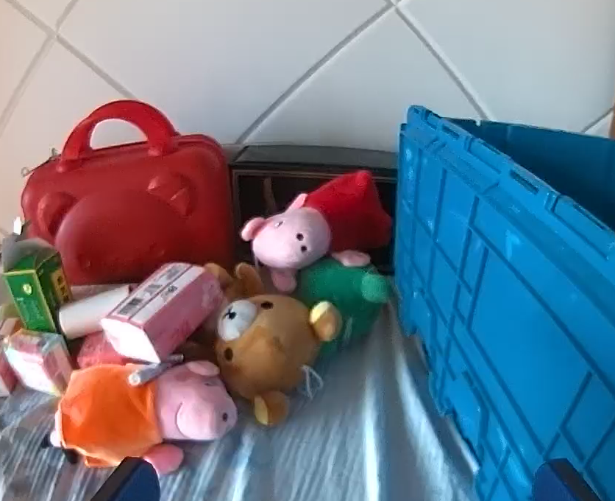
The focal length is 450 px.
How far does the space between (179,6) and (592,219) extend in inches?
27.91

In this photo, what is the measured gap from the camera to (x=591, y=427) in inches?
6.81

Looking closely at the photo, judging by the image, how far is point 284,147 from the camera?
75.1 centimetres

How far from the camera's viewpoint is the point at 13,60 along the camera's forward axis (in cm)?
67.3

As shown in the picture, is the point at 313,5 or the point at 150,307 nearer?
the point at 150,307

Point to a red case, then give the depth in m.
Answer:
(134, 213), 0.552 m

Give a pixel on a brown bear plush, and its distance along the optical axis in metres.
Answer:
(267, 341), 0.455 metres

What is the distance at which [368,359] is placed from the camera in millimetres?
538

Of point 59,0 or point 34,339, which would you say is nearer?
point 34,339

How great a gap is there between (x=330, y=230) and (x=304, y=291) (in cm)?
8.1

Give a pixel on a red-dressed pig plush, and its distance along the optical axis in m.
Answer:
[311,227], 0.521 m

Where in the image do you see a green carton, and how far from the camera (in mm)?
[32, 285], 473 mm

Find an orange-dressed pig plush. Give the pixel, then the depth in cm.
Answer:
[142, 407], 40.2 cm

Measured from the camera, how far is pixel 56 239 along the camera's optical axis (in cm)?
54.5

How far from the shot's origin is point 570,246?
21.1 cm

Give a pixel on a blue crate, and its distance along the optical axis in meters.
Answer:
(612, 341), 0.162 meters

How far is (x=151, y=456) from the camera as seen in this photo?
1.331 feet

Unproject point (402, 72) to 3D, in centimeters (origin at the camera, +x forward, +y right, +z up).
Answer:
(72.7, 15.5, 31.0)

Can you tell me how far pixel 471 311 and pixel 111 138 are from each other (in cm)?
71.2

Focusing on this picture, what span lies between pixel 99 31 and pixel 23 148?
0.281 meters

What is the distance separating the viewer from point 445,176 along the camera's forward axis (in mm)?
345

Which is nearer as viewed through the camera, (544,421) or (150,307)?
(544,421)

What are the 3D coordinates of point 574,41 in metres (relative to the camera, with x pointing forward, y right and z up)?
(0.670, 0.471, 0.410)
